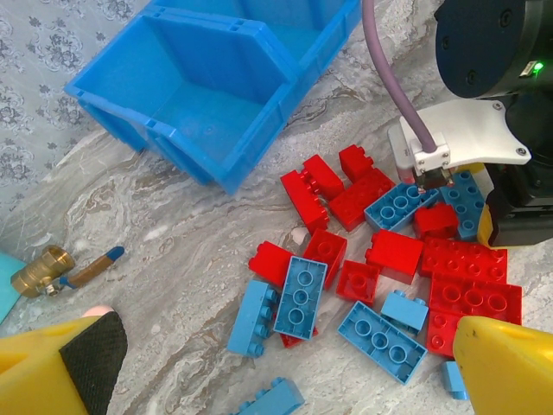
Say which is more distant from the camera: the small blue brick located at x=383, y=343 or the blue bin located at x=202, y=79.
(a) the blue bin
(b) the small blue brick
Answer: (a) the blue bin
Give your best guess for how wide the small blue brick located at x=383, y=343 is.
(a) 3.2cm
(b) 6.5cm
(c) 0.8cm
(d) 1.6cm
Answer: (a) 3.2cm
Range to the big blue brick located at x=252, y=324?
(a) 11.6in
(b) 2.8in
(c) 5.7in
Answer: (a) 11.6in
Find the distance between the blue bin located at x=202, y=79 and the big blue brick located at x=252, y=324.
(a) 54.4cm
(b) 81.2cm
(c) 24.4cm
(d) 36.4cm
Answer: (d) 36.4cm
